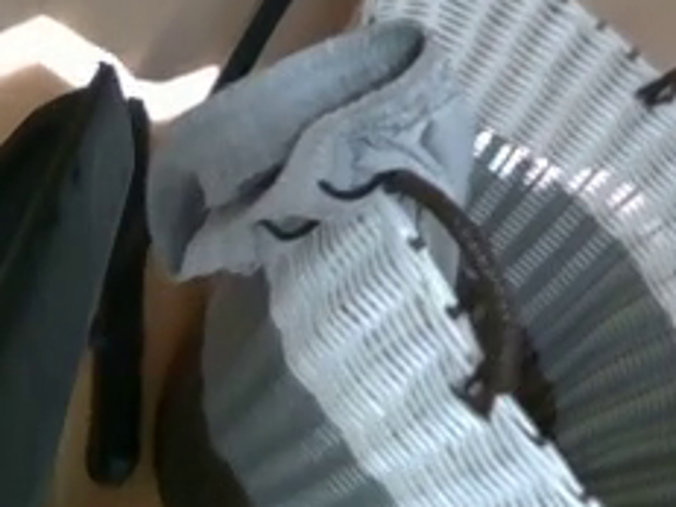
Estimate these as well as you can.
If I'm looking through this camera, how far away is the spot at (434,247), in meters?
0.508 meters
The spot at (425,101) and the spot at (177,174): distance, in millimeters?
142 millimeters
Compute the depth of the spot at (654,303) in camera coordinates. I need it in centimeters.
78.1 centimeters
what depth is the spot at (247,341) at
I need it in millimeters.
664 millimeters
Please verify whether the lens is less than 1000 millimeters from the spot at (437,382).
yes
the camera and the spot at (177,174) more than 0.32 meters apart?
yes
